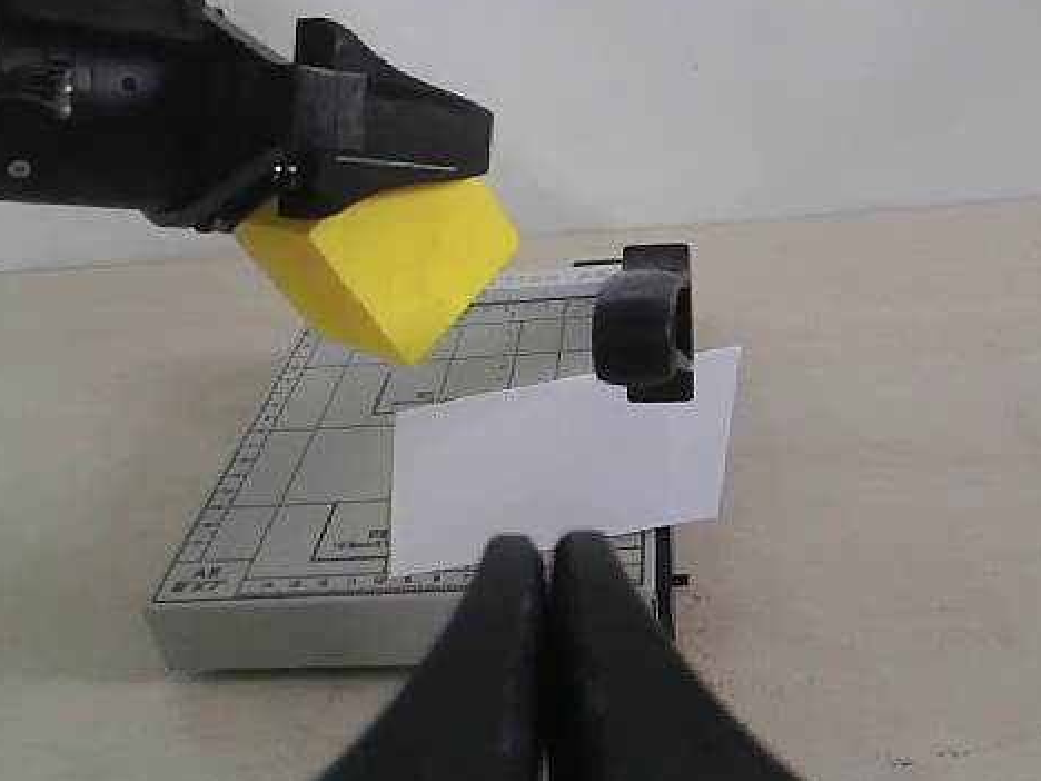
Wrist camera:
- Would a 3 in gap between the fingers be too small for the yellow cube near (x=381, y=274)? Format: JSON
- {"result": false}
- To get the yellow cube near (x=381, y=274) to the small grey gridded trimmer, which way does it have to go in the frame: down or up? Format: JSON
- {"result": "down"}
